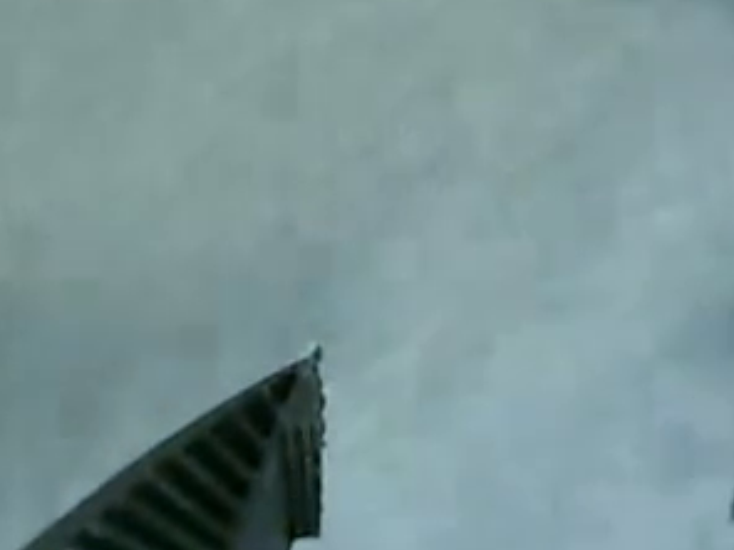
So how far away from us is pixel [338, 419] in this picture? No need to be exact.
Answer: 222 millimeters.
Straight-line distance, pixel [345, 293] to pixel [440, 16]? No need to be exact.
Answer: 56 millimeters.
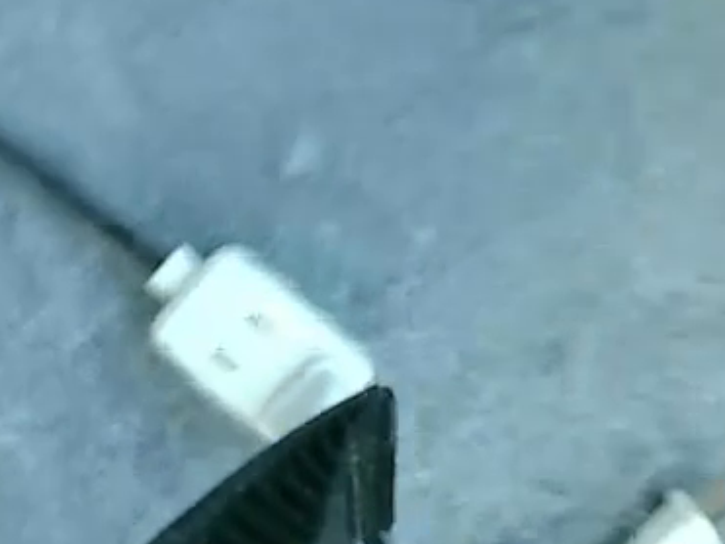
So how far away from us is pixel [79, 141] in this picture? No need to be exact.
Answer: 220 millimeters.
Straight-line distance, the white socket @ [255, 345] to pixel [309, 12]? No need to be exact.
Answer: 81 millimeters.
